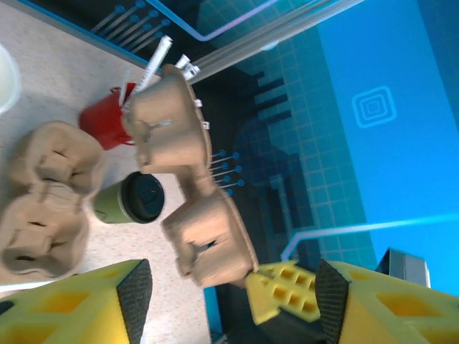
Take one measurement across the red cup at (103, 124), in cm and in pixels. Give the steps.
Physical size: about 9.0 cm
Endpoints: (98, 102), (109, 149)
Size in pixels = sqrt((109 - 98)^2 + (149 - 102)^2) = 48 px
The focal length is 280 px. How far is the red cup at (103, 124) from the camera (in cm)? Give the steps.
Depth = focal length * physical size / size in pixels = 280 * 9.0 / 48 = 52.5 cm
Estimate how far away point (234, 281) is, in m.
0.24
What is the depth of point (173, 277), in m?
0.63
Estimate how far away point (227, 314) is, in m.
0.73
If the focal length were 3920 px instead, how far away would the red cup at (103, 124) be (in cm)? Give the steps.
Depth = focal length * physical size / size in pixels = 3920 * 9.0 / 48 = 735.0 cm
